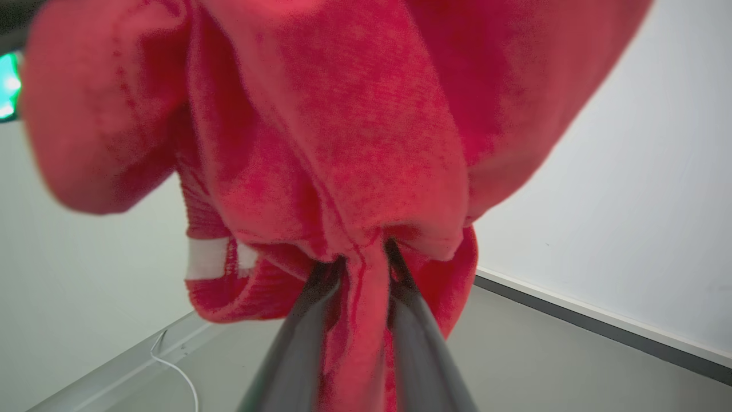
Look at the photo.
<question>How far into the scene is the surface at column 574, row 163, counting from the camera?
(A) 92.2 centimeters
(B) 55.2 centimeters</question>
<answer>(B) 55.2 centimeters</answer>
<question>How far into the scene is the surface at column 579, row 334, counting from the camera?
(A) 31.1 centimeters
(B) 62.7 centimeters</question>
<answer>(B) 62.7 centimeters</answer>
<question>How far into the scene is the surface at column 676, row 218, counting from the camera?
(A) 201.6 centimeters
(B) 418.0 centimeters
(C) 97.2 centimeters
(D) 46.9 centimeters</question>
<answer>(D) 46.9 centimeters</answer>
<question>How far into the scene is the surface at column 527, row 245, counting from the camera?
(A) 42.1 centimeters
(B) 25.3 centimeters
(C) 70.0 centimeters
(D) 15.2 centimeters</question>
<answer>(C) 70.0 centimeters</answer>
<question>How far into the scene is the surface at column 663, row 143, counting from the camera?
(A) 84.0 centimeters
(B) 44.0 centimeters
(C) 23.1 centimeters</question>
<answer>(B) 44.0 centimeters</answer>
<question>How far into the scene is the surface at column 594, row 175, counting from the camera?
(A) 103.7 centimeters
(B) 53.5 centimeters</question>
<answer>(B) 53.5 centimeters</answer>
